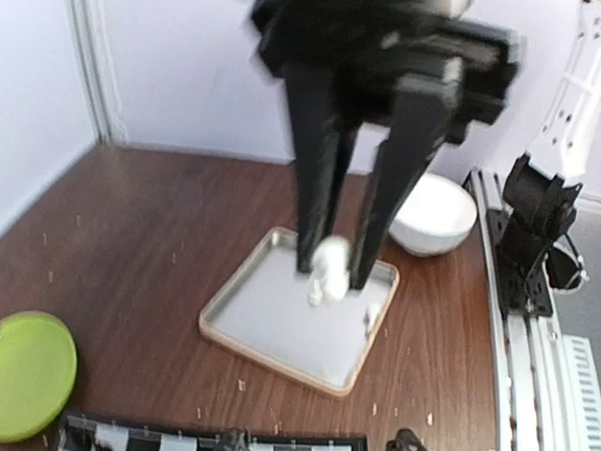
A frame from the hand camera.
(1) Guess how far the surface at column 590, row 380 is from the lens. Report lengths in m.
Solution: Roughly 0.341 m from the viewpoint.
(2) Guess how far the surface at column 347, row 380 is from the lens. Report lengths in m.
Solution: Roughly 0.364 m from the viewpoint.
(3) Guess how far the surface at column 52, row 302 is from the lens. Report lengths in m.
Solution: Roughly 0.424 m from the viewpoint.
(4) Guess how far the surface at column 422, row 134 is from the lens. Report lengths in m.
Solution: Roughly 0.123 m from the viewpoint.
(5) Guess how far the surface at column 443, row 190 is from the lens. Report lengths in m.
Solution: Roughly 0.507 m from the viewpoint.
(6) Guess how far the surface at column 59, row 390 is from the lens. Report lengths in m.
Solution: Roughly 0.331 m from the viewpoint.
